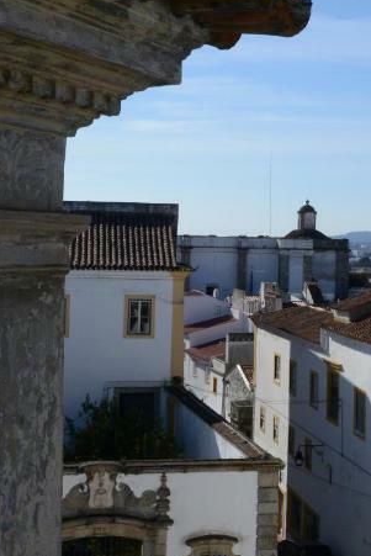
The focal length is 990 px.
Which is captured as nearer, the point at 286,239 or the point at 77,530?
the point at 77,530

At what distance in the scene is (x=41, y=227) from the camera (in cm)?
327

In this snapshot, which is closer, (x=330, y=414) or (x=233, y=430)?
(x=233, y=430)

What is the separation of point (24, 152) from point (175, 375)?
2145 cm

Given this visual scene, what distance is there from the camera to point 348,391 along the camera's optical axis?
77.8 ft

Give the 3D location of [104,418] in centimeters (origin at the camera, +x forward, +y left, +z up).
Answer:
(2198, 174, -302)

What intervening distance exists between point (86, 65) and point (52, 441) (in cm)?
126

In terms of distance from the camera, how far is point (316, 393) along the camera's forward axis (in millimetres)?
26171

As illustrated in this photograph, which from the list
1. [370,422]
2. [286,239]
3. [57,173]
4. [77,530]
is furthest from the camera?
[286,239]

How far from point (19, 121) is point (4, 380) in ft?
2.67

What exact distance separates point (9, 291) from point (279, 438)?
26973mm

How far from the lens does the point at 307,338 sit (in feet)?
87.1

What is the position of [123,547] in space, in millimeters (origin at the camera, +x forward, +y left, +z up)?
(18030, 1062, -4710)

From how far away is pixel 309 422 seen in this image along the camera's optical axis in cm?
2682

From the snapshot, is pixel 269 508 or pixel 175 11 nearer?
pixel 175 11

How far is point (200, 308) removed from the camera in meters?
40.8

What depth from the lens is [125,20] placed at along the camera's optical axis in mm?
3204

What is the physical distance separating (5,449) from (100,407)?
1994 cm

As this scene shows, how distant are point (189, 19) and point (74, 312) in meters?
20.8

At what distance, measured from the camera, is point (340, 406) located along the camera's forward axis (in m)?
24.2

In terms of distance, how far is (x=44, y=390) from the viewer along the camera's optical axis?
3372 millimetres

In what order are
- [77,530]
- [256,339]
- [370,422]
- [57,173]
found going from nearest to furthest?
[57,173] → [77,530] → [370,422] → [256,339]

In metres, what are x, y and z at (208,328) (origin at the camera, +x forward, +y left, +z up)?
(39.11, -0.93, -1.96)
